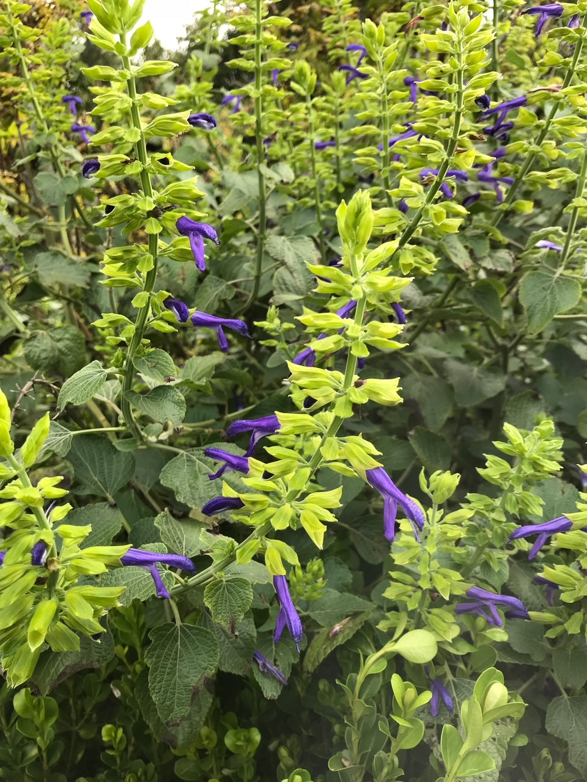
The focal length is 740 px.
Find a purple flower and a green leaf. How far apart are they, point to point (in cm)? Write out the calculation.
Purple flower: pixel (491, 605), depth ≈ 40.4 cm
Green leaf: pixel (179, 666), depth ≈ 37.4 cm
Gap across the image ≈ 16.8 cm
Depth gap = 40.4 − 37.4 = 3.0 cm
Total distance = √(gap across the image² + depth gap²) = √(16.8² + 3.0²) = 17.1 cm
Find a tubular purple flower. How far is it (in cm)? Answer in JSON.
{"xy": [394, 502], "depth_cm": 34.4}
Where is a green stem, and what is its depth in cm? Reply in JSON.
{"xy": [154, 255], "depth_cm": 35.5}
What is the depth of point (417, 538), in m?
0.396
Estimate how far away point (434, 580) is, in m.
0.377
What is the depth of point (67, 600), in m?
0.287
